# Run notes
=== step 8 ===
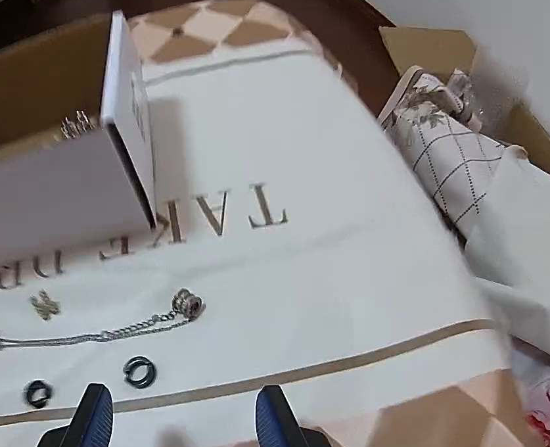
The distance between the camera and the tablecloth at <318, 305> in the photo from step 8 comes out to 175 millimetres.
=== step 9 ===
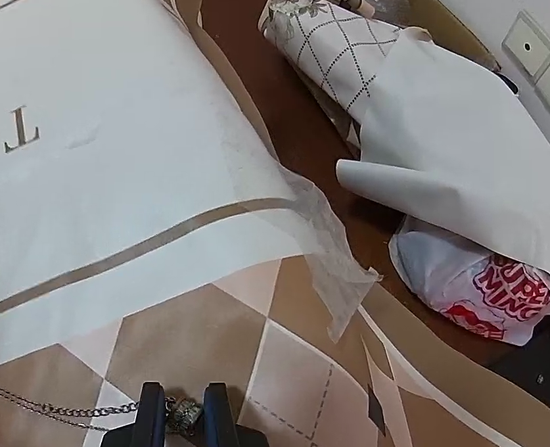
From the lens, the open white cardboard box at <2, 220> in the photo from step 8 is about 162 millimetres away.
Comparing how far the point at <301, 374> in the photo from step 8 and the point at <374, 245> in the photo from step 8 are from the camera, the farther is the point at <374, 245> in the photo from step 8.
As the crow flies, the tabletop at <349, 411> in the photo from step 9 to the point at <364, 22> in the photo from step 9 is 602 millimetres.
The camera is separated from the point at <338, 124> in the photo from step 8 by 247 millimetres.
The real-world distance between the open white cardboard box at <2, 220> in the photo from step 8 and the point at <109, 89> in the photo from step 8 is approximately 82 millimetres.
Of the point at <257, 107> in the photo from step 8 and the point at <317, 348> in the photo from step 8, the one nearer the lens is the point at <317, 348> in the photo from step 8.
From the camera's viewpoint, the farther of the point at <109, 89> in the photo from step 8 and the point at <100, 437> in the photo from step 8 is the point at <109, 89> in the photo from step 8.
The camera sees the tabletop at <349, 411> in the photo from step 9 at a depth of 121 millimetres.
